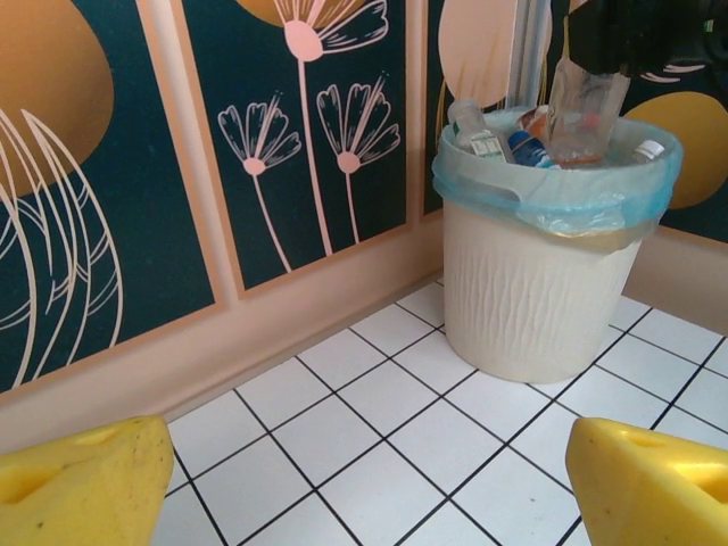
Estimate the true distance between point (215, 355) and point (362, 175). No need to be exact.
336 mm.
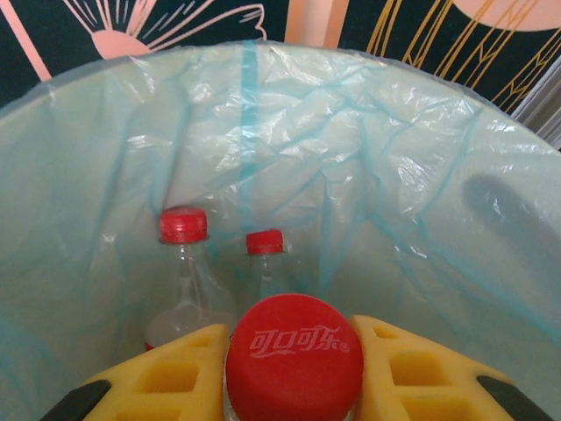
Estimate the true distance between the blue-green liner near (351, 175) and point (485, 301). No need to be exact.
97 mm.
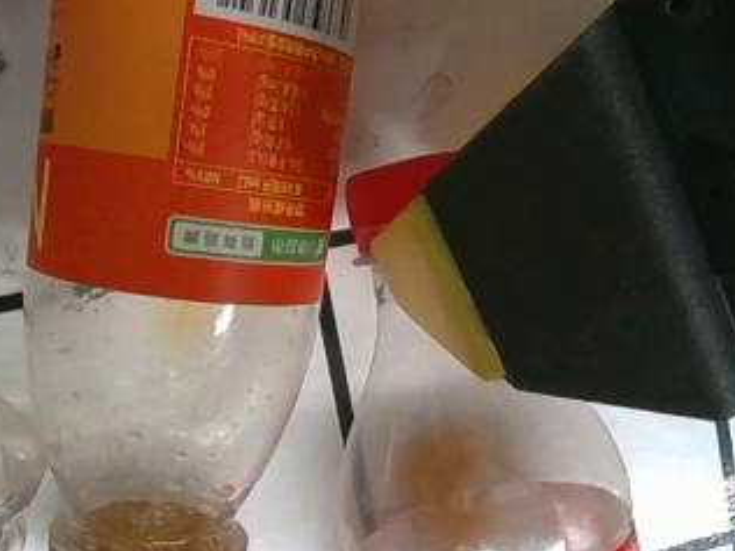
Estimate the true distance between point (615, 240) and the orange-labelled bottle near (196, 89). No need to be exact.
73 mm.
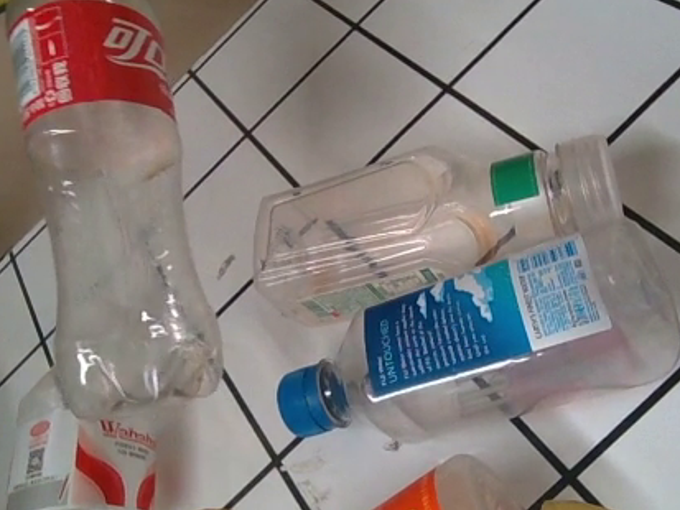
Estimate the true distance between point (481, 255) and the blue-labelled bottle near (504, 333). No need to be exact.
52 mm.
